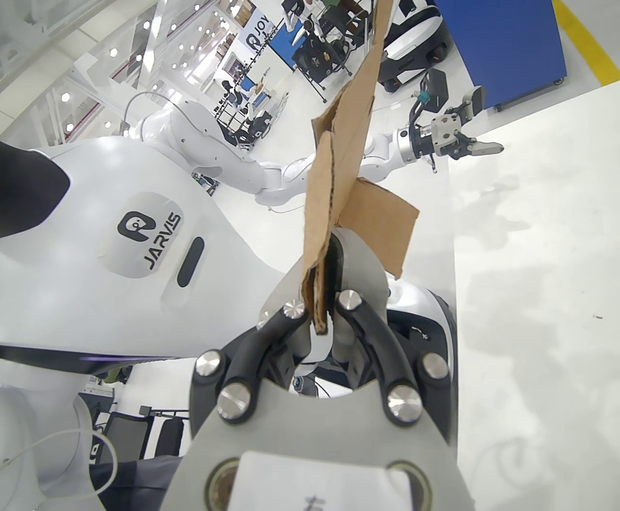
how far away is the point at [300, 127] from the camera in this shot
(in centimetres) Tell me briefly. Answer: About 382.5 cm.
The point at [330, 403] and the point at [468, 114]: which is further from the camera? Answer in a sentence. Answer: I think the point at [468, 114].
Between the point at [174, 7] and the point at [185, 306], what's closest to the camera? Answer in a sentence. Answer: The point at [185, 306] sits closer.
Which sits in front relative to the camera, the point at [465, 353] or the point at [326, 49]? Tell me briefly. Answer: The point at [465, 353], by the look of it.
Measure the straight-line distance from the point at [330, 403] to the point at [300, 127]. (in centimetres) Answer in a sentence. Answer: It's about 428.8 cm.
